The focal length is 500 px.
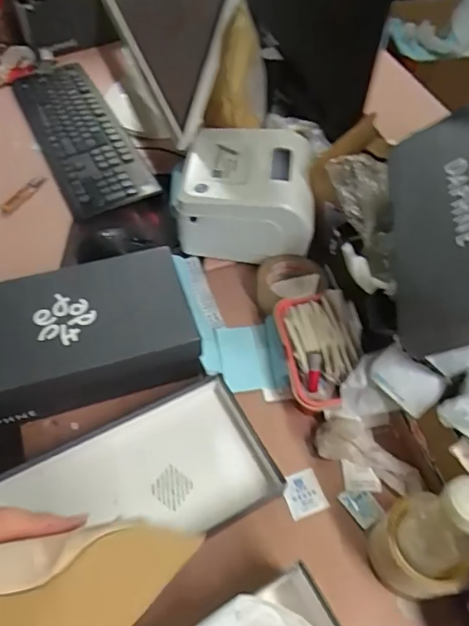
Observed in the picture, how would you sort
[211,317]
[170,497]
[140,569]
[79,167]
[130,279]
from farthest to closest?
[79,167] > [211,317] > [130,279] > [170,497] > [140,569]

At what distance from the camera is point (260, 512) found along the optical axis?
56.7 centimetres

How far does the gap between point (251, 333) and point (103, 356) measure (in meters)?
0.219

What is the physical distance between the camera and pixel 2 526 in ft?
1.205

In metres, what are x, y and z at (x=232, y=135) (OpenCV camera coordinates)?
(-0.003, -0.267, 0.760)

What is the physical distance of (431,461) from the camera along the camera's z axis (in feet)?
1.902

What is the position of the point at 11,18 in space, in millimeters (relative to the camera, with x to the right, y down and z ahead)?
(-454, -598, 1034)

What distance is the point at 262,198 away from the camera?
694 millimetres

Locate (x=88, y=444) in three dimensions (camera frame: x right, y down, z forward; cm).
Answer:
(-17.1, 15.4, 58.7)

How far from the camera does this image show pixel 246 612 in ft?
1.443

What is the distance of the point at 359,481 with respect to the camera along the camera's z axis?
585 mm

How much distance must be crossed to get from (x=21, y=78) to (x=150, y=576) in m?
0.972

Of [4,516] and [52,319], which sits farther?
[52,319]

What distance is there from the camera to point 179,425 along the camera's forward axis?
2.012ft

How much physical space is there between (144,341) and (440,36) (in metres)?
1.929

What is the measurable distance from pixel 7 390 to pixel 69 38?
0.820 meters

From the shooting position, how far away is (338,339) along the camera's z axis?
619mm

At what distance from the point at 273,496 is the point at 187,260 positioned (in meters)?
0.382

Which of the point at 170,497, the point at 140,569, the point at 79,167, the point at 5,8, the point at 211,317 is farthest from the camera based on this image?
the point at 5,8

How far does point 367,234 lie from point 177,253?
11.49 inches

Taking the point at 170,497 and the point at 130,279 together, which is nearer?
the point at 170,497

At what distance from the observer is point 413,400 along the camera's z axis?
543 millimetres

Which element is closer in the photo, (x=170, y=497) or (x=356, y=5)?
(x=170, y=497)
